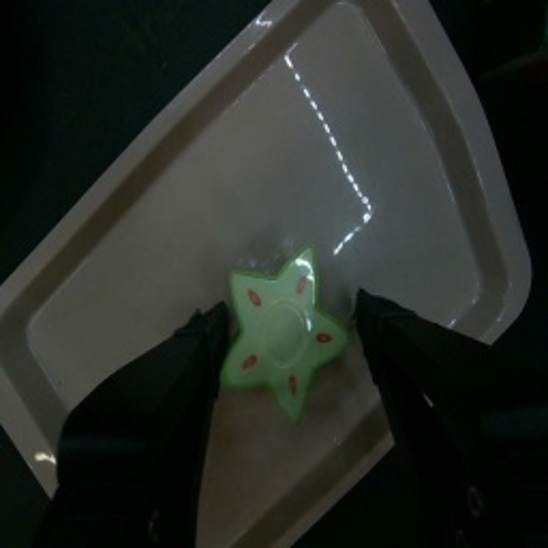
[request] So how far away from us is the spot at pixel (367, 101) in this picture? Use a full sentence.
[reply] The distance between the lens and the spot at pixel (367, 101) is 14.7 cm.
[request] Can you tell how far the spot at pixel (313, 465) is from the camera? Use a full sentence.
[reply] In this image, the depth of the spot at pixel (313, 465) is roughly 16.7 cm.
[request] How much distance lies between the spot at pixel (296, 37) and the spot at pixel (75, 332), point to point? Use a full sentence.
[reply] In the real scene, the spot at pixel (296, 37) and the spot at pixel (75, 332) are separated by 13.2 cm, point to point.
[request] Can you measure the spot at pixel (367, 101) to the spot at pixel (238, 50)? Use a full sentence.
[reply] As the crow flies, the spot at pixel (367, 101) to the spot at pixel (238, 50) is 5.8 cm.
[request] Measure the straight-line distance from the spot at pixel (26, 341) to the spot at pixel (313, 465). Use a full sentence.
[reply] The spot at pixel (26, 341) and the spot at pixel (313, 465) sit about 13.6 cm from each other.
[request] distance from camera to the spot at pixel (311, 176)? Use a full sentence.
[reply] From the viewpoint of this photo, the spot at pixel (311, 176) is 14.7 cm away.
